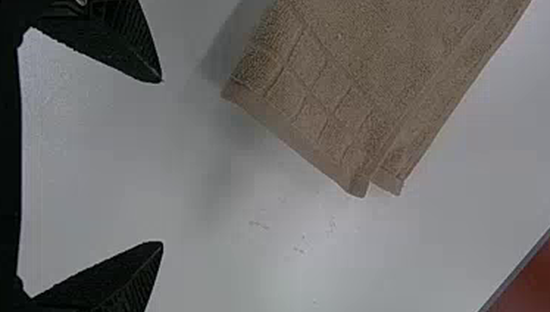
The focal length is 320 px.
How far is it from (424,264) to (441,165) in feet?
0.362

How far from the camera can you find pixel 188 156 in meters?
0.233

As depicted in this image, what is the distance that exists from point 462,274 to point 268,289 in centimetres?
22.7

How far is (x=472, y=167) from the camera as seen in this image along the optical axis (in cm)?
30.5

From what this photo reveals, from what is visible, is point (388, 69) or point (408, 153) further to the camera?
point (408, 153)

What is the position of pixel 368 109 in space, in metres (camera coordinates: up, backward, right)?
(0.037, -0.253, 0.075)

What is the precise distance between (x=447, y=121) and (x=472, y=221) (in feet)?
0.407

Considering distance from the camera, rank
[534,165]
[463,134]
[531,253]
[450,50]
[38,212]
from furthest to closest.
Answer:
[531,253]
[534,165]
[463,134]
[450,50]
[38,212]

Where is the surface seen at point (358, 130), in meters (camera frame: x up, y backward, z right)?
(0.021, -0.256, 0.067)

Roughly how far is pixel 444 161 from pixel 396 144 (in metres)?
0.063

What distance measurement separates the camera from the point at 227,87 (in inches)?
8.82

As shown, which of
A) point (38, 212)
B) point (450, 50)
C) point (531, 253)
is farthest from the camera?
point (531, 253)

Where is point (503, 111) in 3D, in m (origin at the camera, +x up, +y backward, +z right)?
(0.043, -0.294, 0.218)

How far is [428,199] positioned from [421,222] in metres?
0.026

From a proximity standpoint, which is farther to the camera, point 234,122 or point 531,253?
point 531,253

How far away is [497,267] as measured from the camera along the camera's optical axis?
1.182 ft

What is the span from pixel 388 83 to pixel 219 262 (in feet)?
0.658

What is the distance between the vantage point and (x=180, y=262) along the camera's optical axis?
0.257m

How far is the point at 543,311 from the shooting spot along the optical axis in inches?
75.46

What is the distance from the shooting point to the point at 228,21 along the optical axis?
21.2 cm

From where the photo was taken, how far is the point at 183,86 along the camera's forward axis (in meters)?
0.218

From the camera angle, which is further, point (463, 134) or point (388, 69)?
point (463, 134)

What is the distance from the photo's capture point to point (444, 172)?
298mm
